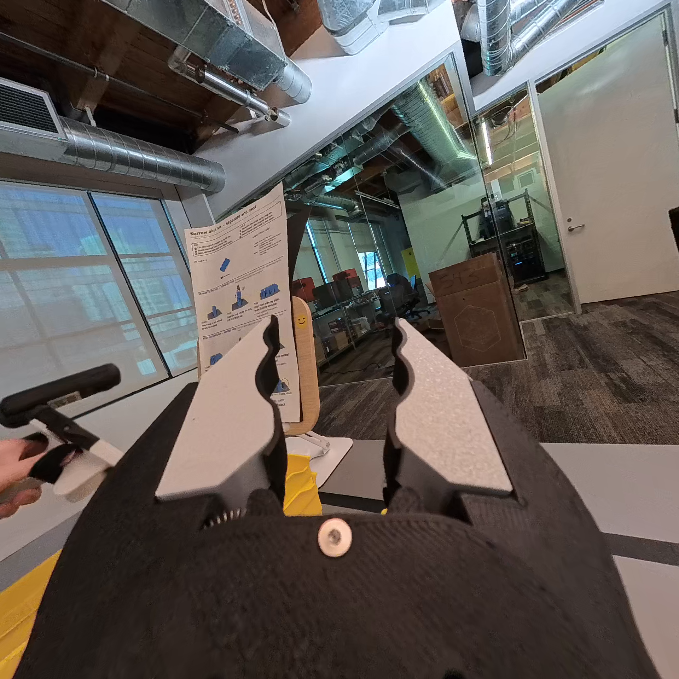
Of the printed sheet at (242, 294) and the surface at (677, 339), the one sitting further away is the surface at (677, 339).
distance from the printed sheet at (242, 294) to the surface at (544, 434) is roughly 167 centimetres
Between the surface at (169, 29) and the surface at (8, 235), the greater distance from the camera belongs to the surface at (8, 235).
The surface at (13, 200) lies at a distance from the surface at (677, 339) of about 521 centimetres.
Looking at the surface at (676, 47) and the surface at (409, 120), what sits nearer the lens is the surface at (676, 47).
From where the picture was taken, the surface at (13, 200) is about 238 centimetres away.
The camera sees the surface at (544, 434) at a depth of 149 centimetres.
